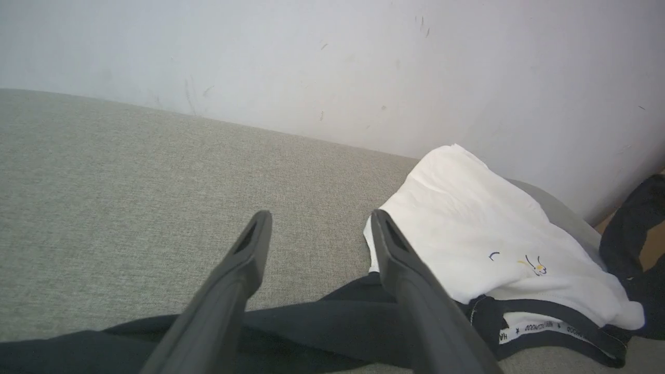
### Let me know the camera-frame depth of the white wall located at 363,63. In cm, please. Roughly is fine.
Close to 49 cm.

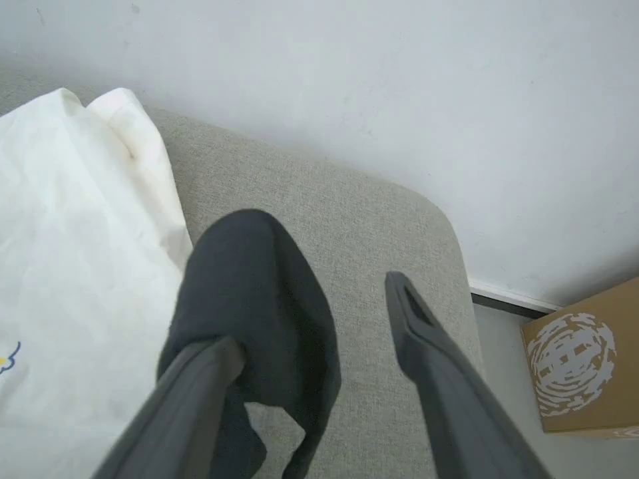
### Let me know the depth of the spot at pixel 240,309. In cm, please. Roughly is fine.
Close to 9 cm.

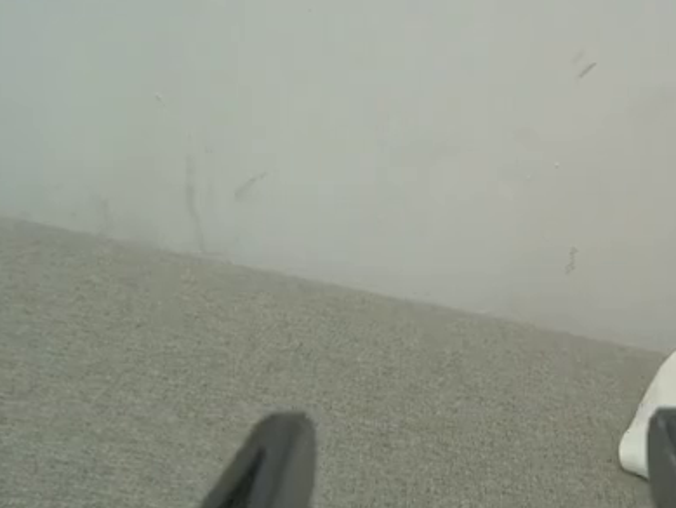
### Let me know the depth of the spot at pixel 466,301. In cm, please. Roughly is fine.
Close to 61 cm.

